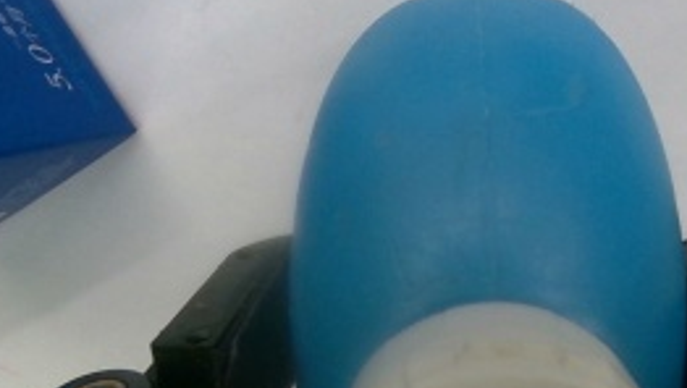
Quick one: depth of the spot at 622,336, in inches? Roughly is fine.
3 in
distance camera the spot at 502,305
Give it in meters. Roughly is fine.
0.07 m
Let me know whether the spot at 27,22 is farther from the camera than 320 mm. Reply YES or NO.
NO
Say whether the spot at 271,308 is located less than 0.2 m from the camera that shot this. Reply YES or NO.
YES
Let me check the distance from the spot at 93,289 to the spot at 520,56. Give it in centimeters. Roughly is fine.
20 cm
